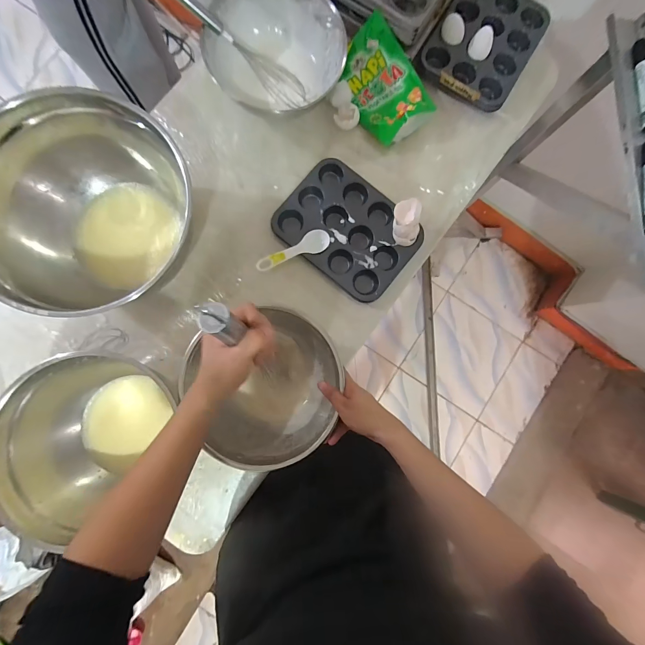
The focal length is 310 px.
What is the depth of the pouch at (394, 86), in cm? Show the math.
Opposite edges: (354, 36), (409, 135)
True size parallel to the image plane ≈ 21.8 cm
Apparent size = √((409 − 354)² + (135 − 36)²) = 113 px
Depth = focal length × true size / apparent size = 310 × 21.8 / 113 = 59.8 cm
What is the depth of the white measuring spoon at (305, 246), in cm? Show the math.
Opposite edges: (256, 263), (330, 238)
True size parallel to the image plane ≈ 14.4 cm
Apparent size = √((330 − 256)² + (263 − 238)²) = 78 px
Depth = focal length × true size / apparent size = 310 × 14.4 / 78 = 57.2 cm
